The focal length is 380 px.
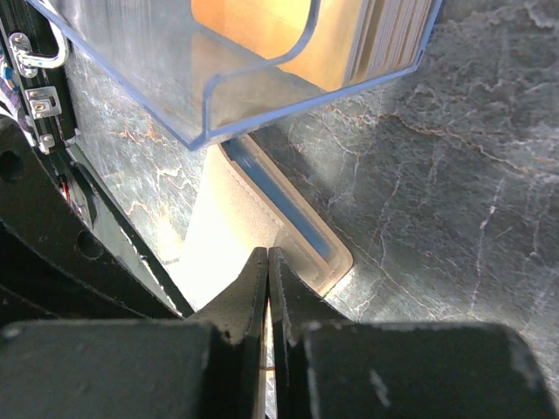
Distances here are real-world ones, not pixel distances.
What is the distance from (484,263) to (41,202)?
11.6 cm

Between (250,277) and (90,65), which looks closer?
(250,277)

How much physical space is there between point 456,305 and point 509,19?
0.248ft

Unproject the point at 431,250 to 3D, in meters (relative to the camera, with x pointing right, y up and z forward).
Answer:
(0.044, -0.012, 0.111)

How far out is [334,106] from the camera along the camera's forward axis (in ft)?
0.389

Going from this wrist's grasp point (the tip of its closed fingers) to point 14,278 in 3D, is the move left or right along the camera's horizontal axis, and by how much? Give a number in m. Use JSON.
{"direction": "left", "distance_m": 0.061}

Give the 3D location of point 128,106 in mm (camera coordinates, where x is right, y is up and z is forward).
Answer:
(-101, 69, 251)

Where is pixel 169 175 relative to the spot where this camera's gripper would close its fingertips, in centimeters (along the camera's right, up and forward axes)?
(-6.7, 4.0, 9.1)

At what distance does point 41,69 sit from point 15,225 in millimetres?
299

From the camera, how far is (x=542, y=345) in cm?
9.6

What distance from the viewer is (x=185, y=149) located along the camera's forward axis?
8.25 inches

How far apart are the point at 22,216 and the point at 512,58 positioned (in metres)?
0.114

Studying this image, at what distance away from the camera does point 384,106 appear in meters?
0.105

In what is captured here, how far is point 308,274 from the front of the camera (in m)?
0.141

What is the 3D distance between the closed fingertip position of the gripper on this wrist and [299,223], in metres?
0.018

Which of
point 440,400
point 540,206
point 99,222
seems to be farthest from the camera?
point 99,222

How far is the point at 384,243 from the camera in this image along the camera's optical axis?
0.405 ft

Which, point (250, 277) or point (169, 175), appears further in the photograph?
point (169, 175)

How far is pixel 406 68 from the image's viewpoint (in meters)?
0.091

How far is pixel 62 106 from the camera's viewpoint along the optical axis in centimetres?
35.0

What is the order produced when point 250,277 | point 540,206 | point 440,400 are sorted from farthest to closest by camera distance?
point 250,277
point 540,206
point 440,400

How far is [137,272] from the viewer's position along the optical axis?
0.399 m

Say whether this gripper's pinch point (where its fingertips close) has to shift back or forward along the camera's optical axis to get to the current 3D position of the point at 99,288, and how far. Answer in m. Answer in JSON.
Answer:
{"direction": "back", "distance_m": 0.042}

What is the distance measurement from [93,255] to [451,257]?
0.103 meters

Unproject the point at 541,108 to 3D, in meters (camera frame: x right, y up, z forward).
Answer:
(0.054, 0.021, 0.077)

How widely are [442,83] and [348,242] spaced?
0.210ft

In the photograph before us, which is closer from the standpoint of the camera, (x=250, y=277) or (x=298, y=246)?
(x=250, y=277)
